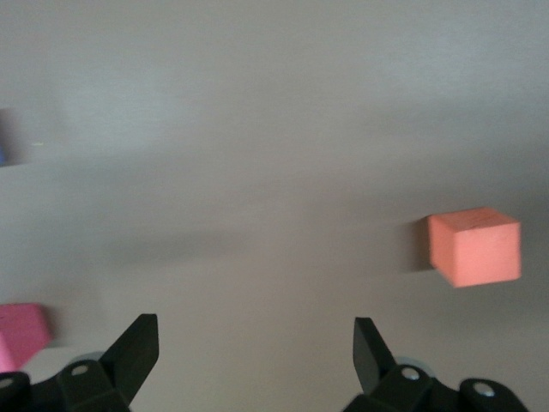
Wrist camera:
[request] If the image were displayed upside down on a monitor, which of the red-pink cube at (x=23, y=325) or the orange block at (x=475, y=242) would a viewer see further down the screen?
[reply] the orange block
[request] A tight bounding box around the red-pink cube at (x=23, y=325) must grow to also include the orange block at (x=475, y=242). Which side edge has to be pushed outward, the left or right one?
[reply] right
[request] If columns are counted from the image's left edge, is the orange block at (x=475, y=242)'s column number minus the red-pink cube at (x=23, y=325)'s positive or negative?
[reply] positive
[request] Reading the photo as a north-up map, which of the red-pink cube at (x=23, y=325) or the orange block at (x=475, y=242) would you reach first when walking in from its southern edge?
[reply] the red-pink cube
